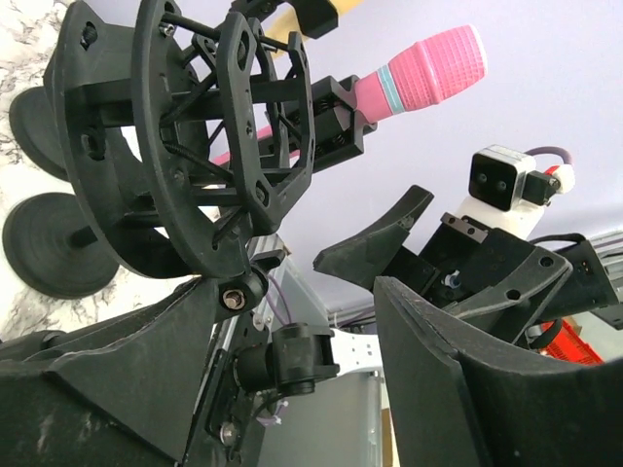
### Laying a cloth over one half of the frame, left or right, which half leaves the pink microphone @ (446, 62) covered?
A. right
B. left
A

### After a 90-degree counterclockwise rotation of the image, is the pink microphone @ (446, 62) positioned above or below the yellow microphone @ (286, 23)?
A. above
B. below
A

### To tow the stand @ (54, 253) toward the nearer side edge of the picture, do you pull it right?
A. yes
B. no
B

